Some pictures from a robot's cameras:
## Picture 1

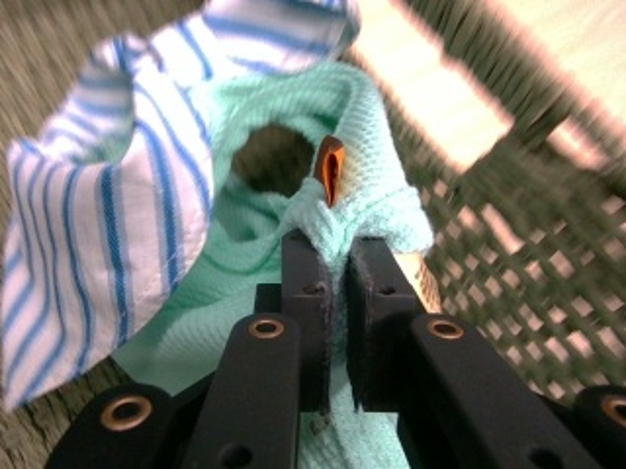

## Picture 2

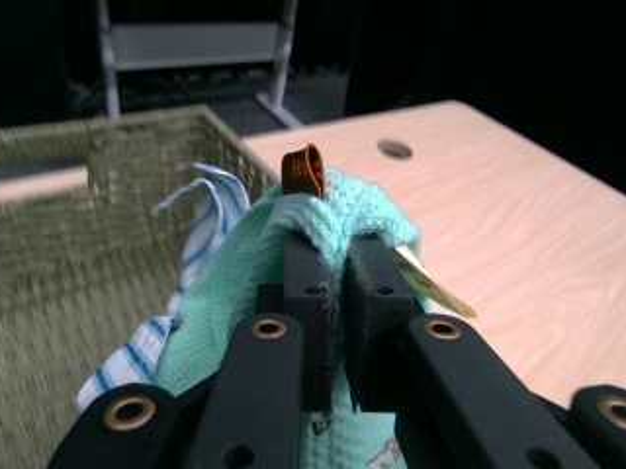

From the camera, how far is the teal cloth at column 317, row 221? roughly 97 millimetres
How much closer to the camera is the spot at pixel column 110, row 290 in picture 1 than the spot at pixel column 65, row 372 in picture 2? 139 millimetres
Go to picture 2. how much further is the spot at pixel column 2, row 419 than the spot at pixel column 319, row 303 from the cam roughly 150 millimetres
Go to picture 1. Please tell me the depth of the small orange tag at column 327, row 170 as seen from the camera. roughly 118 millimetres
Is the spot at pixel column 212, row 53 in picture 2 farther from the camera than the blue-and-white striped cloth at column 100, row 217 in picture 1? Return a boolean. true
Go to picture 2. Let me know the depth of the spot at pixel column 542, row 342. roughly 365 millimetres
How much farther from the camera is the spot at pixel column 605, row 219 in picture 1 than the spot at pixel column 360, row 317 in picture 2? 31 millimetres
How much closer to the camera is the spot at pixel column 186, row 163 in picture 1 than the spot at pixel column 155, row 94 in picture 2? 1812 millimetres
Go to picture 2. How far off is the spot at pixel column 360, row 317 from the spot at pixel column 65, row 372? roughly 248 millimetres
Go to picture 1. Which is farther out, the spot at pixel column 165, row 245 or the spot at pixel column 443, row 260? the spot at pixel column 443, row 260
